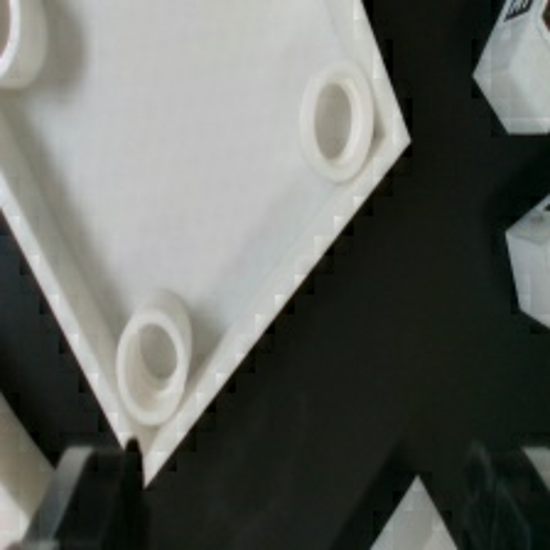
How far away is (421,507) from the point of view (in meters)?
0.235

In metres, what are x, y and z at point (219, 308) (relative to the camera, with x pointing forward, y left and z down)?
(0.216, 0.033, 0.012)

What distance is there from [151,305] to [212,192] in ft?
0.151

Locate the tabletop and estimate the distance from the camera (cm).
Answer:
(344, 317), 22.5 cm

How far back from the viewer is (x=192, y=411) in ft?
0.633

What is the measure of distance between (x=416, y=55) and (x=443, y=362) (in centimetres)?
10.3

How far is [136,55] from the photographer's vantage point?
19.8cm

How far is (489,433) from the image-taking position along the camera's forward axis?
9.58 inches

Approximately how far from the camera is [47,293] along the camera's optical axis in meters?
0.179

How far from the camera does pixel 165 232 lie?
0.209 meters

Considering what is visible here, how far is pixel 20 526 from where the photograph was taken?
0.613 feet

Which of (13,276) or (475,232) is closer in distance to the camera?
(13,276)

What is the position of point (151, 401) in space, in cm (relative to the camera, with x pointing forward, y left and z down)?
(19.7, 6.5, 3.7)

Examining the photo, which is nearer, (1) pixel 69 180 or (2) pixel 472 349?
(1) pixel 69 180

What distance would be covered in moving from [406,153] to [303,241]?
0.068 m

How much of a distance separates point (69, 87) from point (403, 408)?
8.26 inches

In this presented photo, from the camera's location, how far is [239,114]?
20.7cm
